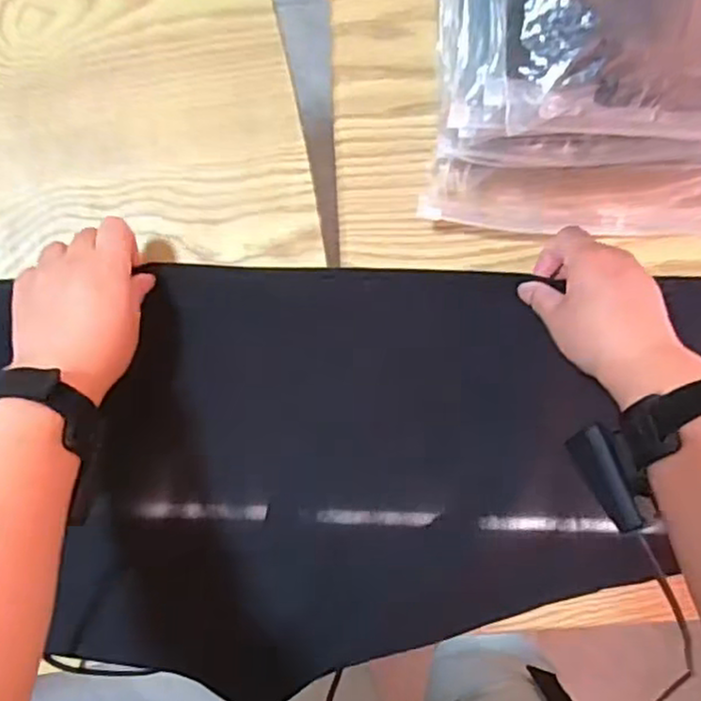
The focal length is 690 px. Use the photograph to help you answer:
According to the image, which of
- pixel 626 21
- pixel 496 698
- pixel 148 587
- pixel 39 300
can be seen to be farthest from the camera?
pixel 496 698

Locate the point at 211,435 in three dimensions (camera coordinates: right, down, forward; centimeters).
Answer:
(-10.4, 6.7, 50.9)

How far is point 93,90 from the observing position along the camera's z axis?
20.86 inches

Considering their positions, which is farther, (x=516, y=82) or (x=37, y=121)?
(x=37, y=121)

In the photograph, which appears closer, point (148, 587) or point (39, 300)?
point (39, 300)

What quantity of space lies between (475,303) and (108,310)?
0.808ft

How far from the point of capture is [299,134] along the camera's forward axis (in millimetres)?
534

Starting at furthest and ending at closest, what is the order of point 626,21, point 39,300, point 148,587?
point 148,587
point 39,300
point 626,21

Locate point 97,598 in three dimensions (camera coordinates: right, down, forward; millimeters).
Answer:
(-189, 187, 486)

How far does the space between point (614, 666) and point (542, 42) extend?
1035mm

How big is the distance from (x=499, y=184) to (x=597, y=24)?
0.194 m

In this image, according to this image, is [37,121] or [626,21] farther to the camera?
[37,121]

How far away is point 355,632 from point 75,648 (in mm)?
210

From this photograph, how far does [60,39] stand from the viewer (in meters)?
0.526

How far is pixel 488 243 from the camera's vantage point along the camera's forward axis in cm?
52.2

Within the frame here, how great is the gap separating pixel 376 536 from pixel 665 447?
217 millimetres

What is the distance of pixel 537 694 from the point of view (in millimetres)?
583

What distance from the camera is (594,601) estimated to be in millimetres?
519

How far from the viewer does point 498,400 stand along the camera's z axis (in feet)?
1.645

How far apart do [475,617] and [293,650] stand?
0.462 ft

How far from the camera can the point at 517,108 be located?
0.355m

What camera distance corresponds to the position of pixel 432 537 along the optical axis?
496 mm

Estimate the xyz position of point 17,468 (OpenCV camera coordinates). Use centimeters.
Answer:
(-16.8, 6.2, 34.0)
